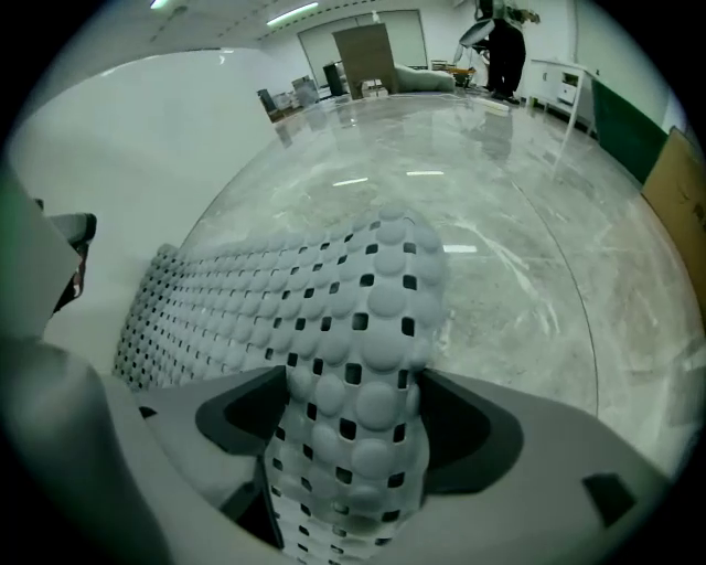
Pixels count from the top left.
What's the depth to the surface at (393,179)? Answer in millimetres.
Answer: 207mm
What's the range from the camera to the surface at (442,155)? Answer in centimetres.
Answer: 22.2cm
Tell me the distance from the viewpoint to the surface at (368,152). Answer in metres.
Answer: 0.273m
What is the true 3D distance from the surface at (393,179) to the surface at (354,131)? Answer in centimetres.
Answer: 35.1cm
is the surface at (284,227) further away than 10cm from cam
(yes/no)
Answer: yes
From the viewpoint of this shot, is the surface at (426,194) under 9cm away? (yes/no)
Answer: no
